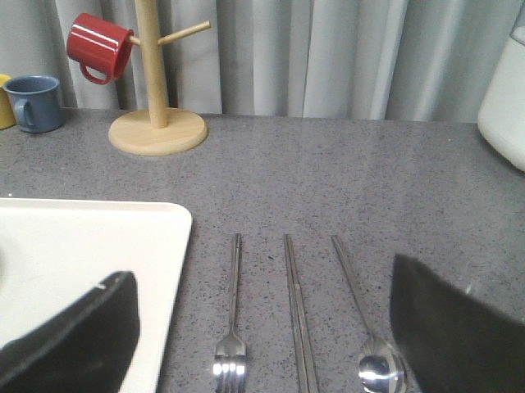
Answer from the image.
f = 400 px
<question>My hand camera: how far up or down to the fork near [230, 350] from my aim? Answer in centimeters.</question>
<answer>Down by 16.9 cm.</answer>
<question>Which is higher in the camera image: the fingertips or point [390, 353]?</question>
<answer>The fingertips.</answer>
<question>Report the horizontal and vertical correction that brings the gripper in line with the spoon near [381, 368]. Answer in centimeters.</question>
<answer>Right by 9.2 cm, then down by 17.7 cm.</answer>
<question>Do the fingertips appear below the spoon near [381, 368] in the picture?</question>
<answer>Nope.</answer>
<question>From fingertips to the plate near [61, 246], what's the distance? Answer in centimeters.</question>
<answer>36.9 cm.</answer>
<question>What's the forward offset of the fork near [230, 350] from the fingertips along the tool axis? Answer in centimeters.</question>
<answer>16.4 cm.</answer>
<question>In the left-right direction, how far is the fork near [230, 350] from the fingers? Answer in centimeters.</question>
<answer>Left by 2.8 cm.</answer>
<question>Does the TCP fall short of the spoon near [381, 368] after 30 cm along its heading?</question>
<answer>Nope.</answer>
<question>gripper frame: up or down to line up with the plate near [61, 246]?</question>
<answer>Down.</answer>
